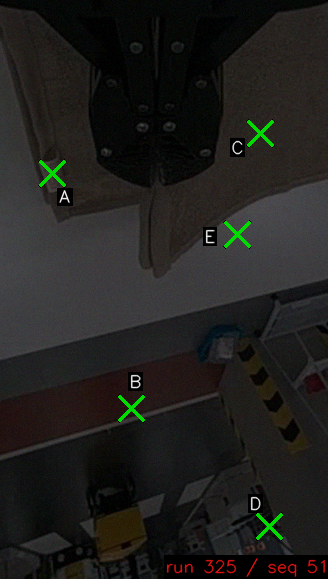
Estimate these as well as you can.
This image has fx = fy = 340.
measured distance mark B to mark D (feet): 30
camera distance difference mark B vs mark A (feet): 8
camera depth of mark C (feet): 1
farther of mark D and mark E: mark D
